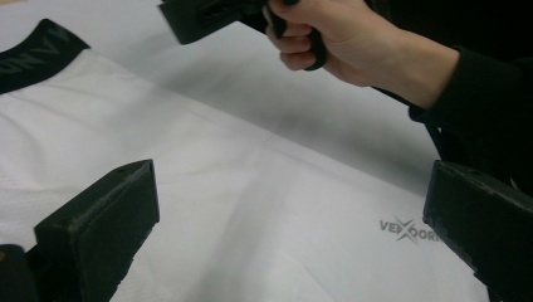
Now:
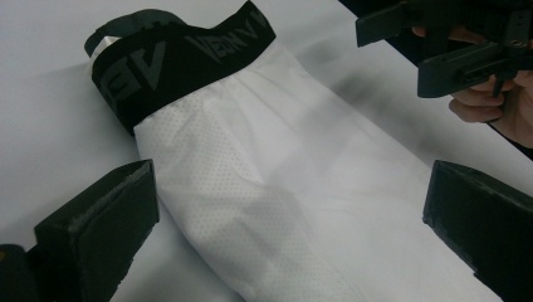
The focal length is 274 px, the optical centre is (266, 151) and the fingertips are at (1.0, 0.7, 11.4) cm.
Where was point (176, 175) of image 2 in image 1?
out of view
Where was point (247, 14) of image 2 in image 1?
[43, 32]
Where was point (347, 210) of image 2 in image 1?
[169, 194]
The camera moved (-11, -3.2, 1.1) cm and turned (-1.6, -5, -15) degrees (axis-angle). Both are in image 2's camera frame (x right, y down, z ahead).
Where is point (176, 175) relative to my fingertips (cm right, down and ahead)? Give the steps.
Same point in image 1: out of view, so can't triangulate
Depth by eye ~ 13.1 cm
Right of the camera = (x - centre x) * depth / focal length = (176 - 266) * 13.1 / 274 = -4.3 cm
Down from the camera = (y - centre y) * depth / focal length = (175 - 151) * 13.1 / 274 = 1.1 cm
From the fingertips = (right, down, depth) - fingertips = (-4.3, 1.1, 13.1) - (1.0, 0.7, 11.4) = (-5.3, 0.4, 1.7) cm
Between the fingers? no
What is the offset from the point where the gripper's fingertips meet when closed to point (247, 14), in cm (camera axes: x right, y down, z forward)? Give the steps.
Same point in image 1: (43, 32)
Lens distortion: small
With the camera's turn undone = (43, 32) rotated by (1.6, 5, 15) degrees = (114, -18)
Parallax in x = 114 - 247 = -133 px
Pixels from centre = 114 - 266 = -152 px
Depth = (focal length * move right - pixels from centre * move ahead) / parallax = (274 * (-11) - (-152) * 1.1) / (-133) = (-3014 - (-167.2)) / (-133) = -2846.8 / (-133) = 21.4 cm
Right of the camera = (x - centre x) * depth / focal length = (247 - 266) * 21.4 / 274 = -1.5 cm
Down from the camera = (y - centre y) * depth / focal length = (14 - 151) * 21.4 / 274 = -10.7 cm
From the fingertips = (right, down, depth) - fingertips = (-1.5, -10.7, 21.4) - (1.0, 0.7, 11.4) = (-2.5, -11.4, 10.0) cm
Between the fingers? no
